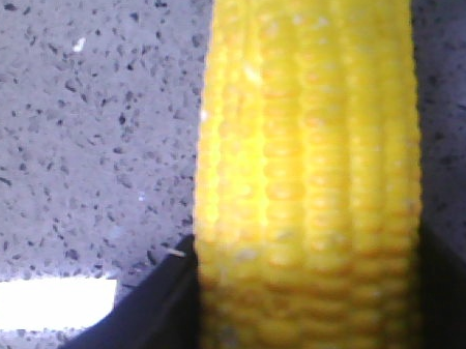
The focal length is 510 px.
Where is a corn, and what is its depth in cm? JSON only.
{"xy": [308, 205], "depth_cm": 9.0}
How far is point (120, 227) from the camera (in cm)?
13.8
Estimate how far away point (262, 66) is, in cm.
9.5
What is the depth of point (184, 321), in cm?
7.9
